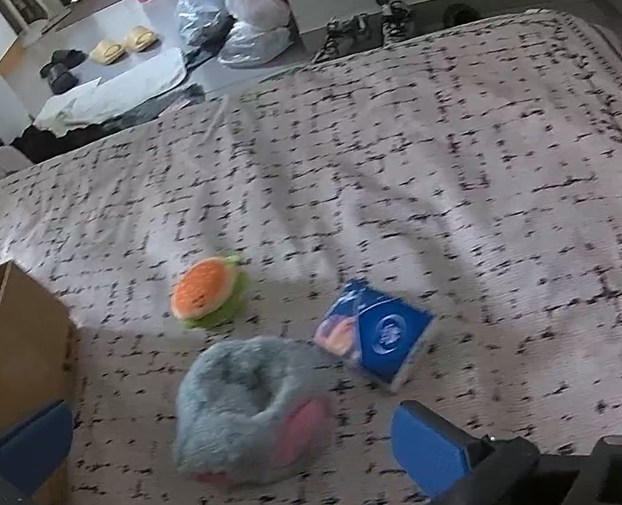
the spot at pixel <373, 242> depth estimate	39.5 cm
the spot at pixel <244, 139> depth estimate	52.5 cm
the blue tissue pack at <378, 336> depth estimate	31.9 cm
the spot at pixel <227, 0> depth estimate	140.6 cm
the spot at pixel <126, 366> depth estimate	38.2 cm
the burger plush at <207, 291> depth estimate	37.1 cm
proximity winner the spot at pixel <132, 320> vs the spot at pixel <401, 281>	the spot at pixel <401, 281>
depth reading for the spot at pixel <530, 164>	38.3 cm
